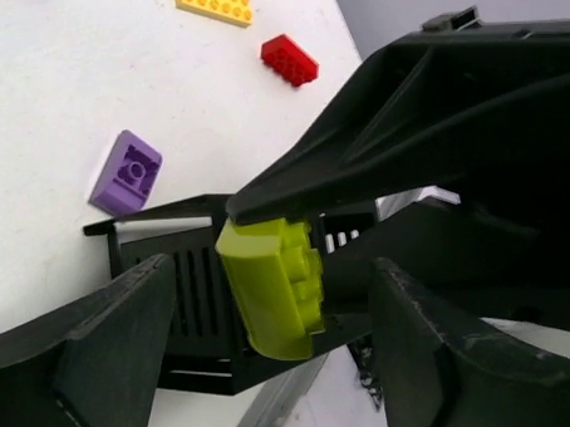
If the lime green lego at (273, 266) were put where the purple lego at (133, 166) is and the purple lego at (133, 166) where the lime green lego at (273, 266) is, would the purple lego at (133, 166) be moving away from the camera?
No
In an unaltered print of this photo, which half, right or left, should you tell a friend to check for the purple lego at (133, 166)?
Left
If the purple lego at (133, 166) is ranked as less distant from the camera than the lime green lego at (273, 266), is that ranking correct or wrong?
Wrong
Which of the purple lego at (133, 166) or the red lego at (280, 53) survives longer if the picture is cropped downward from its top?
The purple lego
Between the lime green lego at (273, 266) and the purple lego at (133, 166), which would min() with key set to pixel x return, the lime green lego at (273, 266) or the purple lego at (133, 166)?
The purple lego
